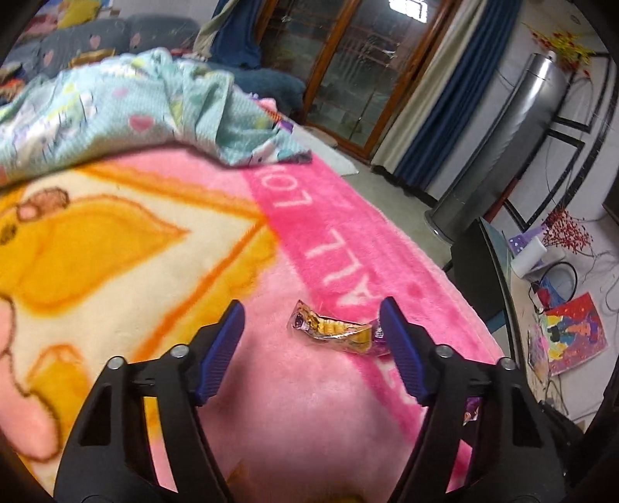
- the point at (291, 412) depth from viewpoint: 11.2 cm
- depth to the point at (181, 91): 21.3 cm
- true distance the point at (291, 412) to the point at (303, 348): 4.4 cm
- the point at (177, 273) → the point at (275, 272) length: 7.3 cm
